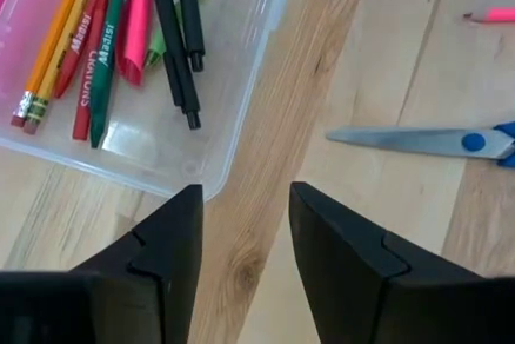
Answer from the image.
Which would be the incorrect pick if the instruction was 'take the one on the right in this view', the pink pen at 139,18 or the yellow pencil at 29,94?
Options: the pink pen | the yellow pencil
the yellow pencil
Swiping the slim green pencil at 106,54 away from the gripper: left or right, from the camera's view?
Options: right | left
left
Which side, left or right, should the arm veer to deliberately nudge the yellow pencil at 29,94?
Options: left | right
left
If a hook dragged the pink pen at 139,18 horizontally until it reached the nearer side edge of the picture, would it move left or right?
Options: left | right
left
Rejecting the object shown higher in the frame, which of the yellow pencil at 29,94 or the pink pen at 139,18 would be chosen?
Options: the yellow pencil | the pink pen
the yellow pencil
